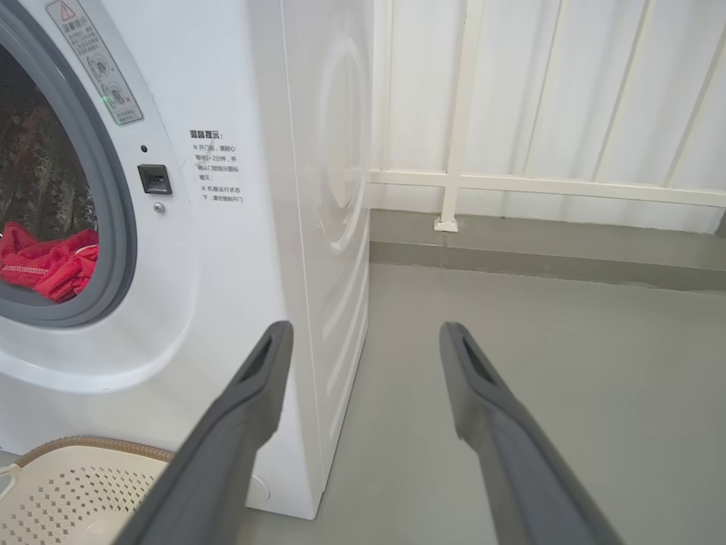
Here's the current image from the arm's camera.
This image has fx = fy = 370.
Give the depth of pixel (171, 324) relative to the camera. Answer in cm.
About 35.3 centimeters.
Does pixel (496, 339) lie beyond 110 centimeters of the camera?
Nope.
Given pixel (207, 238) and pixel (578, 135), return the one farther from the camera.
Pixel (578, 135).
How far is pixel (32, 21) from me, looking through this camera (cm)?
About 24.4 centimeters.
